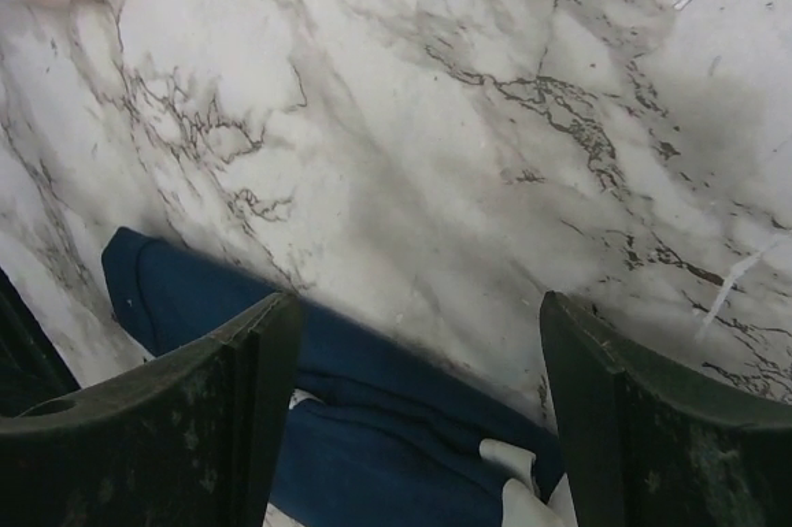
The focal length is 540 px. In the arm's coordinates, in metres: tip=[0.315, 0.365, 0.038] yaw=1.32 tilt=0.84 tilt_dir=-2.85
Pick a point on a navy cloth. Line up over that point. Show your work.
Navy cloth: at (380, 470)
Spot straight below the gripper: (457, 285)
Error right in the image ~ -0.025 m
Error up in the image ~ -0.065 m
Image right, in the arm's axes = (cos(yaw), sin(yaw)) = (cos(1.32), sin(1.32)) = (0.248, 0.969)
Image up, in the arm's axes = (-sin(yaw), cos(yaw)) = (-0.969, 0.248)
Move = error right * image right + error up * image up = -0.025 * (0.248, 0.969) + (-0.065) * (-0.969, 0.248) = (0.057, -0.040) m
Target = tip + move = (0.315, 0.365) + (0.057, -0.040) = (0.372, 0.325) m
Distance to move = sqrt(0.057**2 + (-0.040)**2) = 0.070 m
Lined up already (within 0.02 m)? 0.070 >= 0.02, so no
